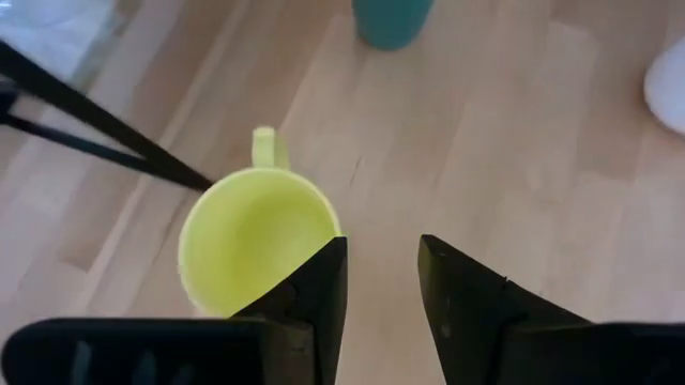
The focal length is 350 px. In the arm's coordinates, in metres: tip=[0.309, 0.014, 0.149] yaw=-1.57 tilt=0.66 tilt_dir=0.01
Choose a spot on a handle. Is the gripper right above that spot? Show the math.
Handle: pixel (270, 151)
Spot straight below the gripper: (362, 285)
Error right in the image ≈ -0.055 m
Error up in the image ≈ 0.074 m
Image right, in the arm's axes = (cos(yaw), sin(yaw)) = (cos(-1.57), sin(-1.57)) = (0.001, -1.000)
Image up, in the arm's axes = (-sin(yaw), cos(yaw)) = (1.000, 0.001)
Move = error right · image right + error up · image up = -0.055 · (0.001, -1.000) + 0.074 · (1.000, 0.001) = (0.074, 0.055) m
New position = tip + move = (0.309, 0.014) + (0.074, 0.055) = (0.383, 0.069) m
Distance to move = √(0.074² + 0.055²) = 0.092 m
Lined up (within 0.02 m)? 0.092 ≥ 0.02, so no
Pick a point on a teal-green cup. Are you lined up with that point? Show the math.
Teal-green cup: pixel (391, 19)
Spot straight below the gripper: (362, 285)
Error right in the image ≈ 0.025 m
Error up in the image ≈ 0.195 m
Image right, in the arm's axes = (cos(yaw), sin(yaw)) = (cos(-1.57), sin(-1.57)) = (0.001, -1.000)
Image up, in the arm's axes = (-sin(yaw), cos(yaw)) = (1.000, 0.001)
Move = error right · image right + error up · image up = 0.025 · (0.001, -1.000) + 0.195 · (1.000, 0.001) = (0.195, -0.025) m
New position = tip + move = (0.309, 0.014) + (0.195, -0.025) = (0.504, -0.011) m
Distance to move = √(0.195² + (-0.025)²) = 0.197 m
Lined up (within 0.02 m)? 0.197 ≥ 0.02, so no
